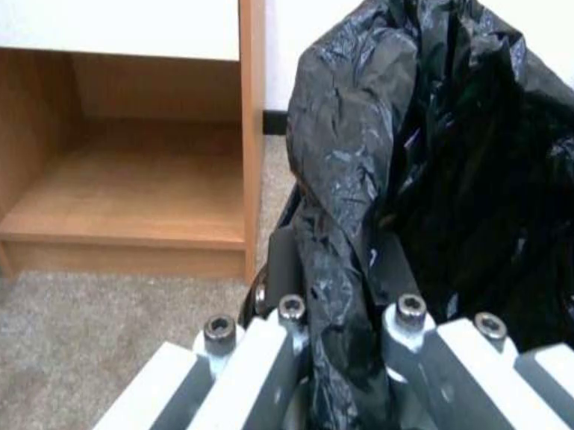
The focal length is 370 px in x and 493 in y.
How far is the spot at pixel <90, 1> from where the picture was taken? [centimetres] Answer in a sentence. Seen from the camera, the spot at pixel <90, 1> lies at a depth of 39.8 cm.
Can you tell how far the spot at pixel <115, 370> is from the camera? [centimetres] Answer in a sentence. The spot at pixel <115, 370> is at a depth of 49.4 cm.
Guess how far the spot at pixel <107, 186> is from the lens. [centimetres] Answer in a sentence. The camera is separated from the spot at pixel <107, 186> by 62.2 cm.
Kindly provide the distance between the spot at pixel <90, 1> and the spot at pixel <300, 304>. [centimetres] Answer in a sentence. As the crow flies, the spot at pixel <90, 1> to the spot at pixel <300, 304> is 41.4 cm.
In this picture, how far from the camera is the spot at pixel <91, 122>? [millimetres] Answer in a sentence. The spot at pixel <91, 122> is at a depth of 756 mm.
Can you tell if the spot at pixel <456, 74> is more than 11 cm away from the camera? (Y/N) Y.
